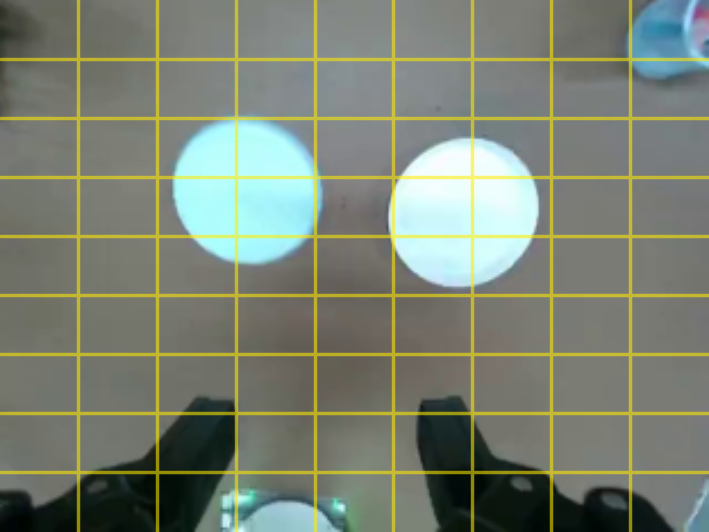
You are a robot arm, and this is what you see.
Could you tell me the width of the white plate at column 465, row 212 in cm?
Around 18 cm across.
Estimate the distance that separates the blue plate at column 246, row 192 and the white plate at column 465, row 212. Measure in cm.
Close to 27 cm.
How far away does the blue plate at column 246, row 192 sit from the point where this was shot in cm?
That's 51 cm.
